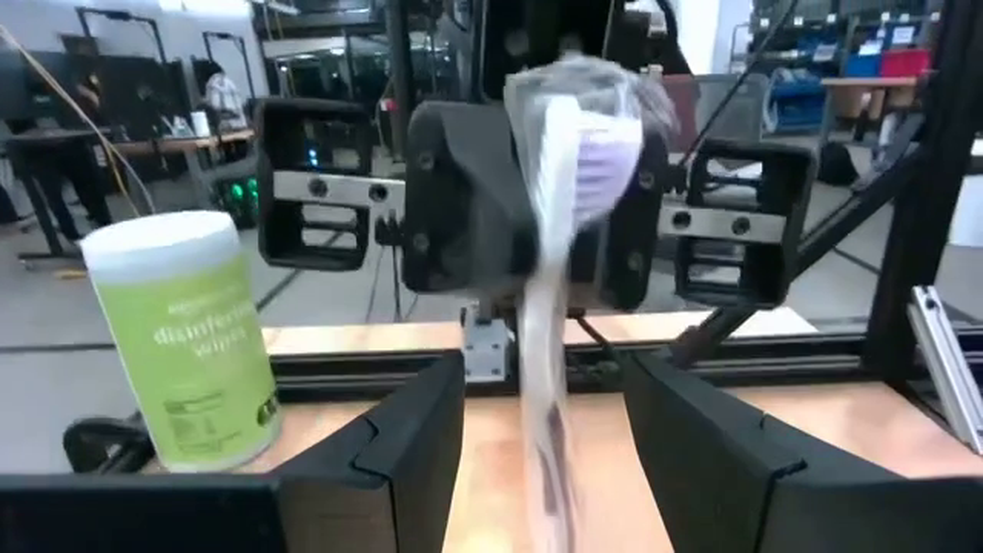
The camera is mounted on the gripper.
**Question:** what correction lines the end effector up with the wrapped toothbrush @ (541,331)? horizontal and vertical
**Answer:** 0.001 m to the left / 0.010 m up

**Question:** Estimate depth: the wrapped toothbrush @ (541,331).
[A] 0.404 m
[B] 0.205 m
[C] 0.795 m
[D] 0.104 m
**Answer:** [D]

